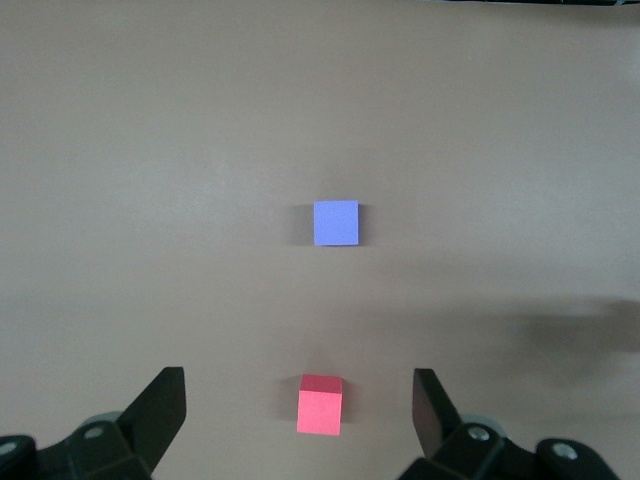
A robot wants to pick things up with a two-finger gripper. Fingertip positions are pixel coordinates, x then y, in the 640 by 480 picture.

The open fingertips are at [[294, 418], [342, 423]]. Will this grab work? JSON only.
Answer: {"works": true}

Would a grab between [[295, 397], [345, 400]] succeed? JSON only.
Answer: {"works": true}

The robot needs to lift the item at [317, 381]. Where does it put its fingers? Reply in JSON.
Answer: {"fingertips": [[293, 400], [346, 405]]}

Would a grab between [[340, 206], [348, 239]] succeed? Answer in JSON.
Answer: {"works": false, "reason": "too_narrow"}

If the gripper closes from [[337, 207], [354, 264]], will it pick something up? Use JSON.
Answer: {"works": false, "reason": "finger_hits_object"}

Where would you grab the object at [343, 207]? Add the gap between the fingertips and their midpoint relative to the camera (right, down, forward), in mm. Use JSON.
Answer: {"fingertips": [[307, 223], [362, 223]], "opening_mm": 79, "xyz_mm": [18, -31, 563]}

